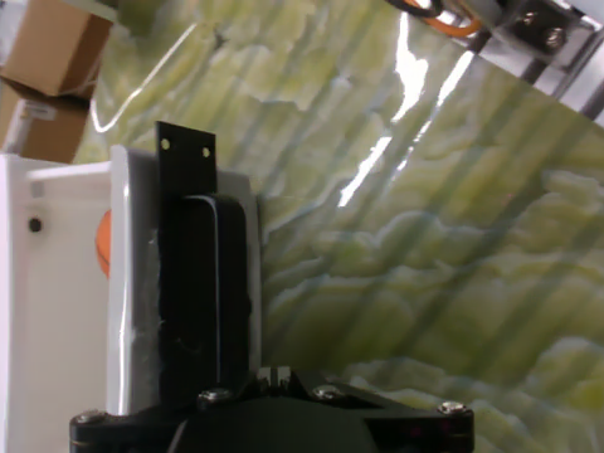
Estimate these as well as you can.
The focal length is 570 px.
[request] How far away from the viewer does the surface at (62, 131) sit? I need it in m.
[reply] 1.59 metres
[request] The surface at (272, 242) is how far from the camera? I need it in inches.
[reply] 17 inches
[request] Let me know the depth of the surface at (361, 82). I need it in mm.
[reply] 399 millimetres
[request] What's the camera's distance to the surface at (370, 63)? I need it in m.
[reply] 0.40 metres
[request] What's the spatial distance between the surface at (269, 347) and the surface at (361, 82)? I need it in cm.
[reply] 21 centimetres
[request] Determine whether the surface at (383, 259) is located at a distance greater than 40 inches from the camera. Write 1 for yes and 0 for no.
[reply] 0
